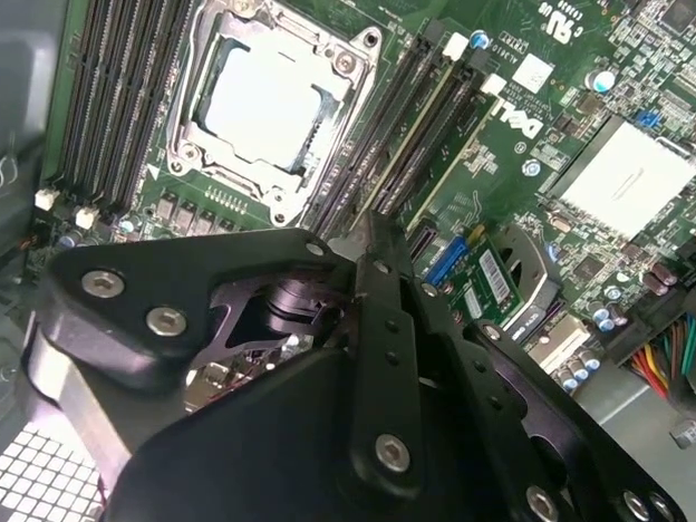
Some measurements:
The camera sees the spot at pixel (196, 195) at a depth of 22 cm.
The z-distance from the camera to the spot at pixel (152, 181) is 22 cm.
Seen from the camera, the spot at pixel (257, 245) lies further off than the spot at pixel (342, 500) by about 5 cm.
The spot at pixel (567, 479) lies at roughly 9 cm from the camera.
In camera coordinates, the spot at pixel (474, 258) has a depth of 21 cm.
